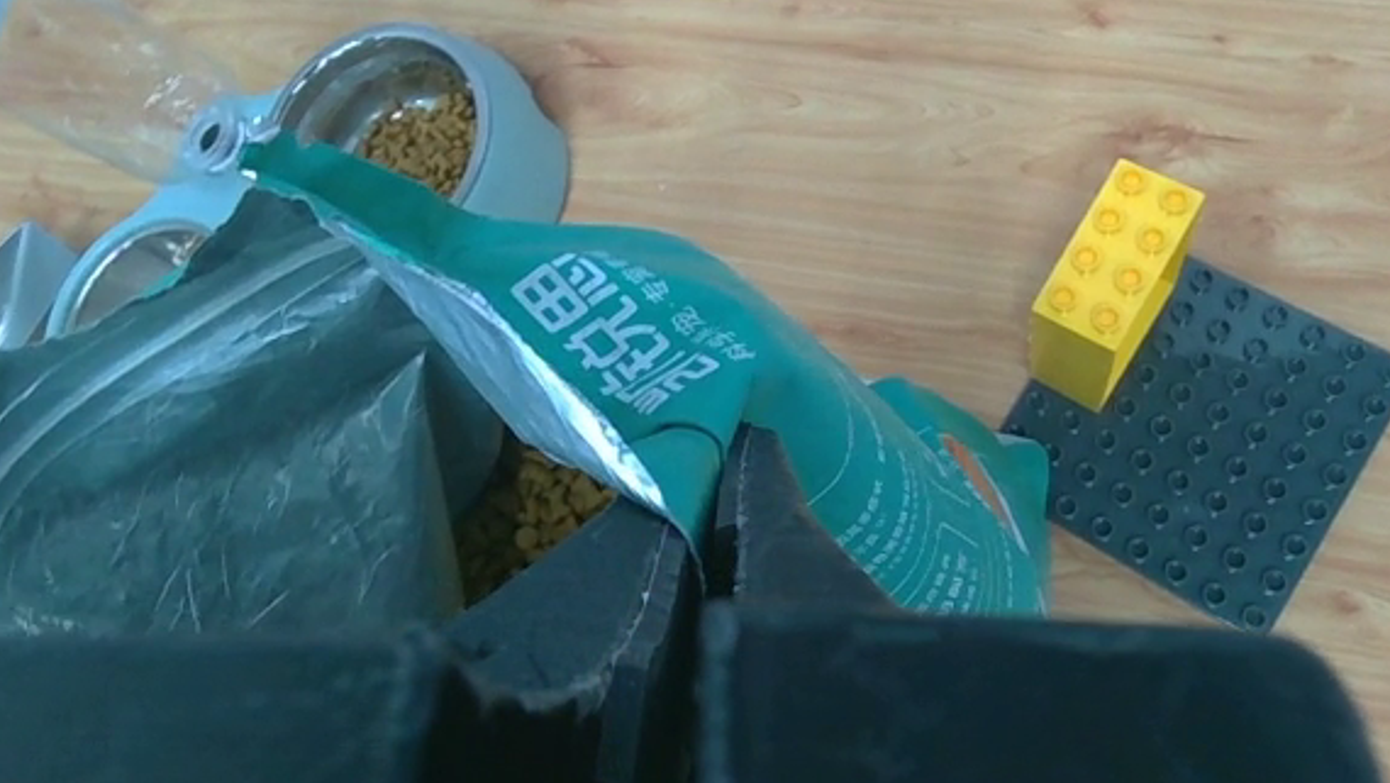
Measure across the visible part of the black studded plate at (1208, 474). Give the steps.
True size ≈ 12.7 cm
Opposite edges: (1119, 559), (1268, 296)
Size in the image = √((1268 - 1119)² + (559 - 296)²) = 302 px
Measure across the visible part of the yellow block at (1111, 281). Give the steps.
True size ≈ 4.0 cm
Opposite edges: (1061, 253), (1159, 309)
Size in the image = √((1159 - 1061)² + (309 - 253)²) = 113 px
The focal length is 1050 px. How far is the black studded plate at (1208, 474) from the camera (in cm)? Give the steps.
Distance from the camera = focal length × true size / size in the image = 1050 × 12.7 / 302 = 44.2 cm
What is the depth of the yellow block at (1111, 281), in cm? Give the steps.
Distance from the camera = focal length × true size / size in the image = 1050 × 4.0 / 113 = 37.2 cm
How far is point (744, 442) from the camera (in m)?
0.131
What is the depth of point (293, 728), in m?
0.033
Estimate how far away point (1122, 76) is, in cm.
48.6
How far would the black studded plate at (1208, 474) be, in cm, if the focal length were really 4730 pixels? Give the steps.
Distance from the camera = focal length × true size / size in the image = 4730 × 12.7 / 302 = 198.9 cm
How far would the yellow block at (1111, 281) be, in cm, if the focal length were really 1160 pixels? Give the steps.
Distance from the camera = focal length × true size / size in the image = 1160 × 4.0 / 113 = 41.1 cm
